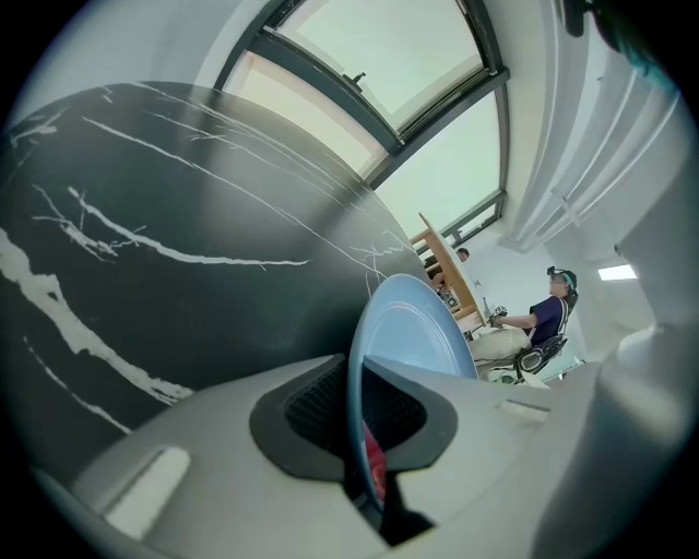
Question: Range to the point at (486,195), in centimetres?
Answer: 167.7 cm

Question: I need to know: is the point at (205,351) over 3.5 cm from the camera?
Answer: yes

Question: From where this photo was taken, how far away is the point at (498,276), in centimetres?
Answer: 255.3 cm

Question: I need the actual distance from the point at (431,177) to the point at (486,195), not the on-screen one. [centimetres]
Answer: 127.8 cm

